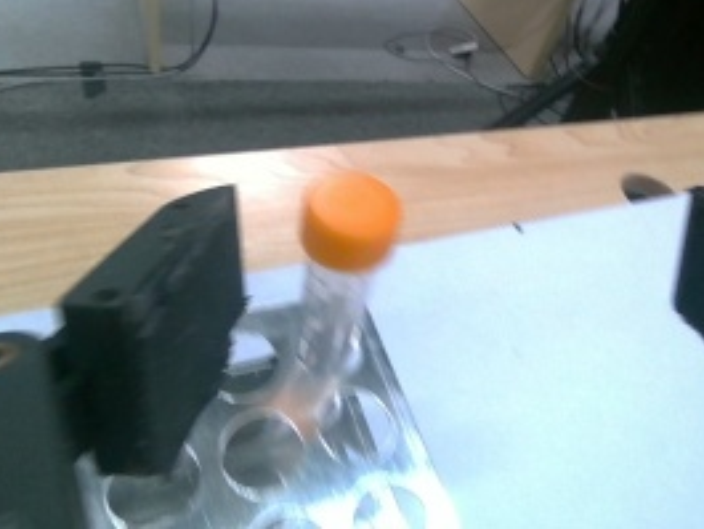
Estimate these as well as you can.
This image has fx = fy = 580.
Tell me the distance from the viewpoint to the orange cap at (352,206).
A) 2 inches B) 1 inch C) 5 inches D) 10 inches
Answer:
C
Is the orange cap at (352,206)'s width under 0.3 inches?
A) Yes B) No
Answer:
B
